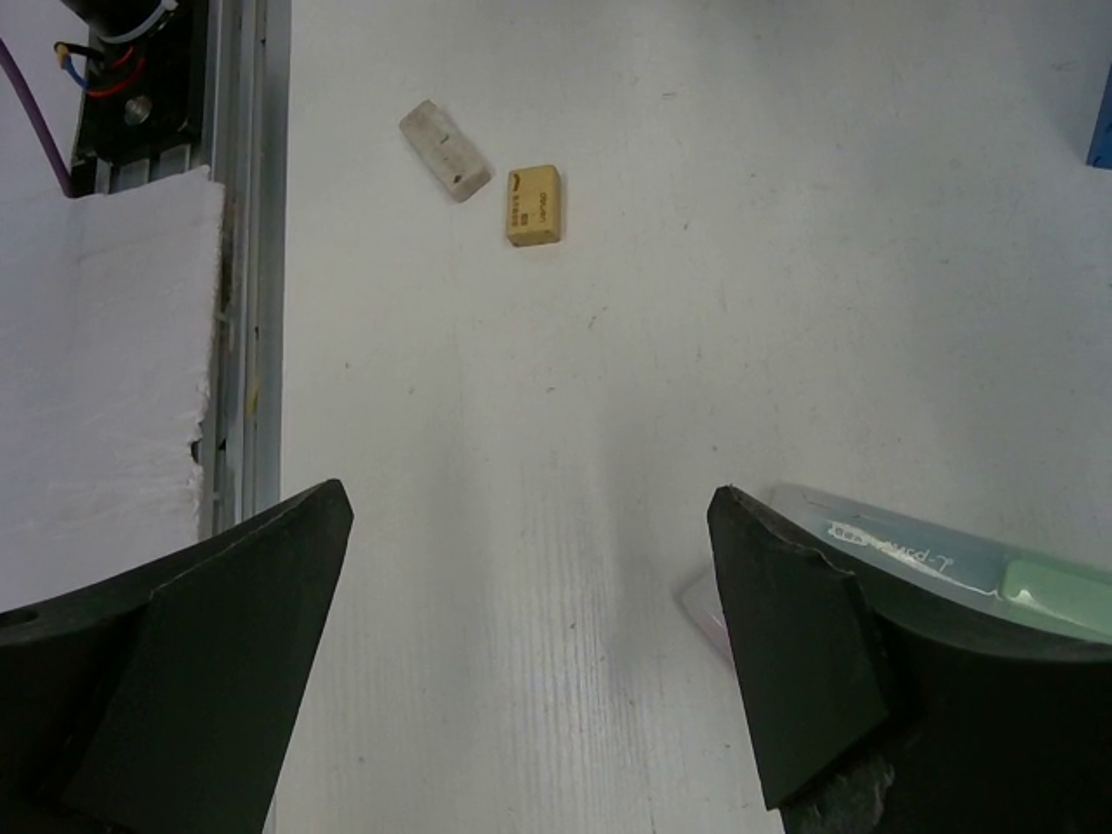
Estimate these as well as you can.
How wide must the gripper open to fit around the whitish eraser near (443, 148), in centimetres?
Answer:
2.3 cm
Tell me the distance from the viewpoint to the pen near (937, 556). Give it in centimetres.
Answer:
21.8 cm
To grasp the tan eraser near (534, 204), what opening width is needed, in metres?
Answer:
0.024 m
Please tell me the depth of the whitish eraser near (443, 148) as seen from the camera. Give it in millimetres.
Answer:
322 mm
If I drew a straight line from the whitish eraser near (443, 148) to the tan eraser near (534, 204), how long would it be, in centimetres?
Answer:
6.1 cm
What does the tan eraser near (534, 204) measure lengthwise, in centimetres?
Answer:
3.5 cm
